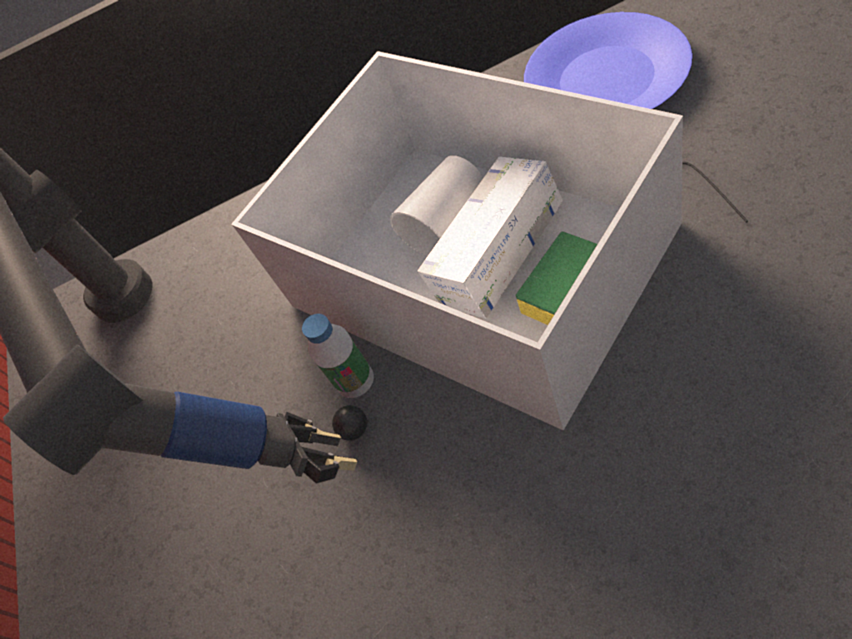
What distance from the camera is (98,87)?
1317mm

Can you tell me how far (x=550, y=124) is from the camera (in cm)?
88.1

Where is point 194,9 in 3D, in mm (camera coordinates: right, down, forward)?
(-393, -525, 1280)

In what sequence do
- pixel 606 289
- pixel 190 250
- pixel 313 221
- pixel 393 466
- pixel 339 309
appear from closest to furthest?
1. pixel 606 289
2. pixel 393 466
3. pixel 339 309
4. pixel 313 221
5. pixel 190 250

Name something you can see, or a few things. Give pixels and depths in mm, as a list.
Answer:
- ball (349,423): 832 mm
- bottle (337,356): 822 mm

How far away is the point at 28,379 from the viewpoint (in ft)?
1.96

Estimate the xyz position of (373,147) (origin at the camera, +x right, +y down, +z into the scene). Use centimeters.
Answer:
(-7.1, -23.0, 101.1)

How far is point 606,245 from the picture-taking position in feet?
2.33

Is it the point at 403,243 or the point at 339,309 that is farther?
the point at 403,243

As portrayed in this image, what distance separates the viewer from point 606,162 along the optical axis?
88.0cm

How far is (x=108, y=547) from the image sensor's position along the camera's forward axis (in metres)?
0.87

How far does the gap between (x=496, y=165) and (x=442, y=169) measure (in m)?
0.07

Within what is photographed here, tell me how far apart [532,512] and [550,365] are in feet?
0.54

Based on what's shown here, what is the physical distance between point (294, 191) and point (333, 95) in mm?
654

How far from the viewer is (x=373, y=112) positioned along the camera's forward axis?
3.242 feet

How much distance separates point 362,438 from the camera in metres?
0.86

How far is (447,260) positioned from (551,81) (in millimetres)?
379

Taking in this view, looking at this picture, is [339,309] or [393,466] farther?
[339,309]
